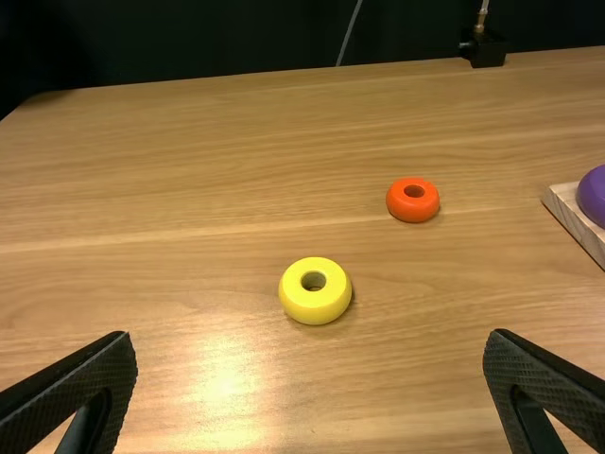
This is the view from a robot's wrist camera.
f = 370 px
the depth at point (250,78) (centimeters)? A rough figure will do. Around 56 centimeters.
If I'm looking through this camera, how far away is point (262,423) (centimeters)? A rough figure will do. Around 20 centimeters.
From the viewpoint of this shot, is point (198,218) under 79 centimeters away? Yes.
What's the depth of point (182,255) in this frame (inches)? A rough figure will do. Around 12 inches.
